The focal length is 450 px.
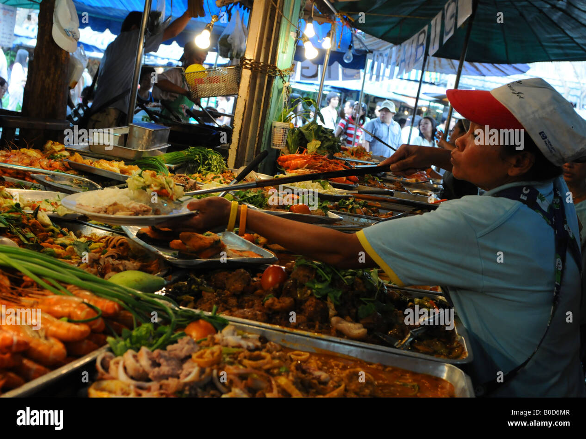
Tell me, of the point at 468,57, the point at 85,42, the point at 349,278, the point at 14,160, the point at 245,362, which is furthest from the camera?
the point at 85,42

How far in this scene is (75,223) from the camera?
2688 millimetres

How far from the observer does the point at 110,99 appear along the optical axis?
6740 mm

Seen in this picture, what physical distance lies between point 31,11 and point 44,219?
61.8 ft

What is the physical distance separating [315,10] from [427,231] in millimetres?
9488

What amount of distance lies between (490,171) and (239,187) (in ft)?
4.31

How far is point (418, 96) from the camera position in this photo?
38.4 feet

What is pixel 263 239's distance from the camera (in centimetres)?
303

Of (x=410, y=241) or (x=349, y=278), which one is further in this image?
(x=349, y=278)

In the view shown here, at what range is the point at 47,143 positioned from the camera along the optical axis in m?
4.20

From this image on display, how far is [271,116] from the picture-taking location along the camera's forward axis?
6035 millimetres

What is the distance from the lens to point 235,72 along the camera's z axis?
5.38 metres

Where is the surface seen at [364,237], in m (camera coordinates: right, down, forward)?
(0.31, 0.08, 1.94)

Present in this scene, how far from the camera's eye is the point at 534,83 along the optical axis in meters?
1.94

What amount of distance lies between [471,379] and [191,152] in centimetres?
379

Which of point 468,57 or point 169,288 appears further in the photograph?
point 468,57

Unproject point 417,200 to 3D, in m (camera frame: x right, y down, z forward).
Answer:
(1.54, -0.23, 5.53)

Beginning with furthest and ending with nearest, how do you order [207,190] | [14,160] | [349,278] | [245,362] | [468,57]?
[468,57] → [14,160] → [207,190] → [349,278] → [245,362]

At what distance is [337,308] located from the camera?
2.10 meters

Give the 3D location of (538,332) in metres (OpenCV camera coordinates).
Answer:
(1.03, 0.48, 1.87)

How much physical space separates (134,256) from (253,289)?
641 mm

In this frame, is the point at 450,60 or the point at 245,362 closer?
the point at 245,362
